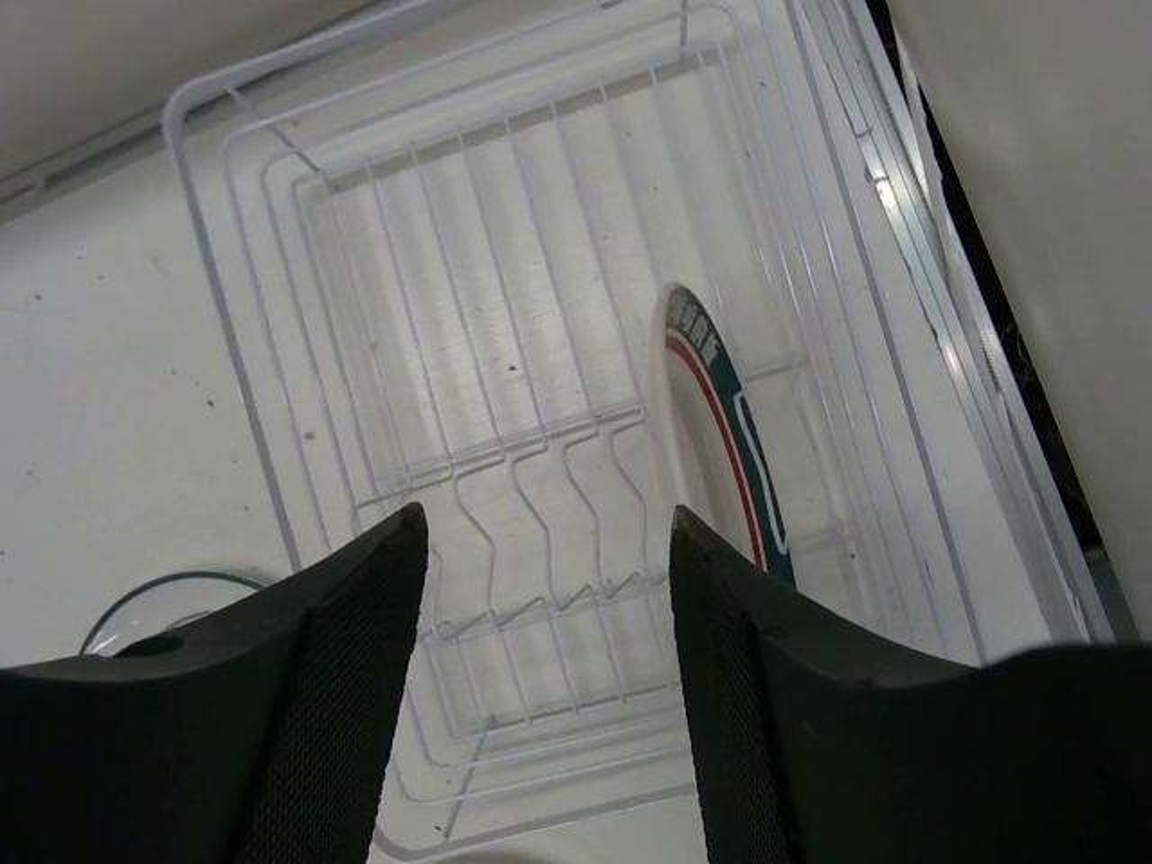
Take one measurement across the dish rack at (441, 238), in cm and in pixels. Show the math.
Real size ≈ 40.6 cm
Opposite edges: (268, 477), (880, 302)
Apparent size = √((880 − 268)² + (477 − 302)²) = 637 px
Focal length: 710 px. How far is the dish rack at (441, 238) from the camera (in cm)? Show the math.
Depth = focal length × real size / apparent size = 710 × 40.6 / 637 = 45.3 cm
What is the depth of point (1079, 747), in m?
0.033
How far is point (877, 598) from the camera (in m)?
0.428
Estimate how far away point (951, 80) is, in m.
0.405
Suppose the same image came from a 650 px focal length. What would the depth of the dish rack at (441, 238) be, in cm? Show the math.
Depth = focal length × real size / apparent size = 650 × 40.6 / 637 = 41.4 cm
